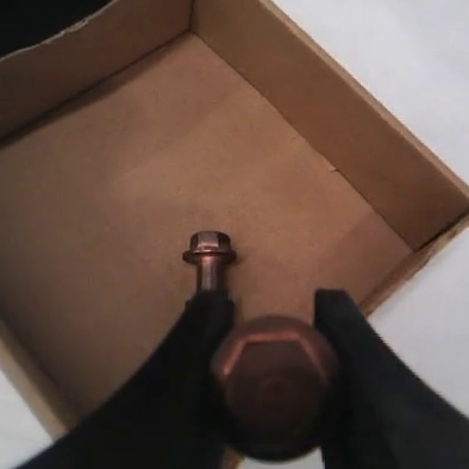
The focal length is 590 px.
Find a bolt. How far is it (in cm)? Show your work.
Position in the image: (210, 250)
Opposite edges: (196, 266), (234, 252)
Size in pixels = √((234 - 196)² + (266 - 252)²) = 40 px
Real size ≈ 1.5 cm
Depth = focal length · real size / size in pixels = 590 · 1.5 / 40 = 22.1 cm
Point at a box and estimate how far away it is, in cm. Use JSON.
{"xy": [54, 176], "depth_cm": 23.4}
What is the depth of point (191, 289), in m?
0.224
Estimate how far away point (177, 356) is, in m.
0.089
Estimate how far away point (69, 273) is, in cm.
21.9
